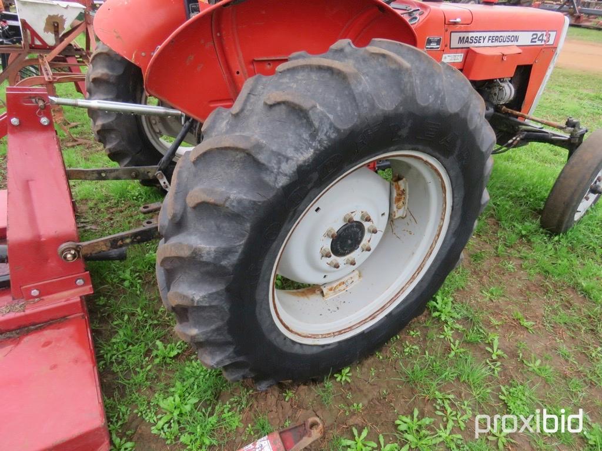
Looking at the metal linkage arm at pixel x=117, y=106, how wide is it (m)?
My estimate is 0.04 meters.
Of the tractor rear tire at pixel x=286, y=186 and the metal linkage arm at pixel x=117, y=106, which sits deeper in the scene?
The metal linkage arm.
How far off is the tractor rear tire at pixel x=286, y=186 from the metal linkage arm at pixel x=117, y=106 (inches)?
My estimate is 35 inches.
